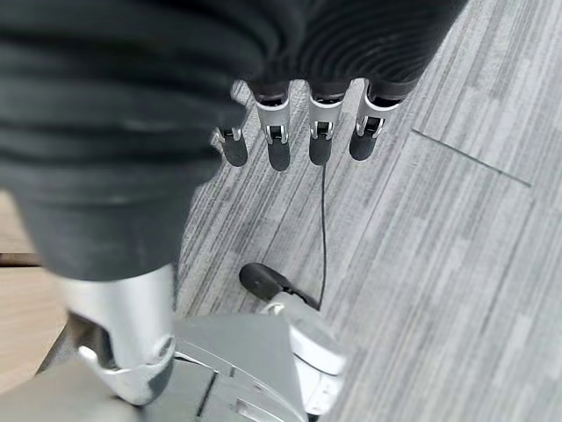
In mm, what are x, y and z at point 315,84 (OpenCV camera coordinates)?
(22, -63, 126)

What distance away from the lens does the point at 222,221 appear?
2.014 feet

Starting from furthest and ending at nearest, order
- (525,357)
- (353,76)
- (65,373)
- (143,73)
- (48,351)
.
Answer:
(525,357), (48,351), (65,373), (353,76), (143,73)

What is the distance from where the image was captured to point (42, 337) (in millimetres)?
546

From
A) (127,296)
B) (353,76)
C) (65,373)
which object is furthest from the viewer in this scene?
(65,373)

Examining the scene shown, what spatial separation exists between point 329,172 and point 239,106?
0.572 meters

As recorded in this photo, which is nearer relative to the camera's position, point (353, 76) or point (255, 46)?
point (255, 46)

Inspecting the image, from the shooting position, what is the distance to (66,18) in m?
0.040

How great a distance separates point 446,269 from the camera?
608 millimetres

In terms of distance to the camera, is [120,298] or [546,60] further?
[546,60]

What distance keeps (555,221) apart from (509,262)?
0.474 ft

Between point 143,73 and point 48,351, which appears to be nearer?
point 143,73

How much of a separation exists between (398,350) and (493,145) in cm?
50.5

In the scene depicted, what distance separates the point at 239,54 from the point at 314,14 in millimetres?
22

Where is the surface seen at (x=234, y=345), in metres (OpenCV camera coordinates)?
(-0.022, 0.084, 0.189)

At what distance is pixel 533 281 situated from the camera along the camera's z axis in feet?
1.987

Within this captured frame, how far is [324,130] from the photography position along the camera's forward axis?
174 mm

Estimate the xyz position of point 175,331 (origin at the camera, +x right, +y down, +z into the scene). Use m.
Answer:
(-0.054, 0.064, 0.165)

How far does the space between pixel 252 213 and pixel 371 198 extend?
266mm

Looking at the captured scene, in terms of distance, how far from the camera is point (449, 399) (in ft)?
1.944

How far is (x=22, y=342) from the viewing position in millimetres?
540

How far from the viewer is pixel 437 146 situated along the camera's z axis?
0.623 m

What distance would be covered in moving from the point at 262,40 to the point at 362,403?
0.712 metres
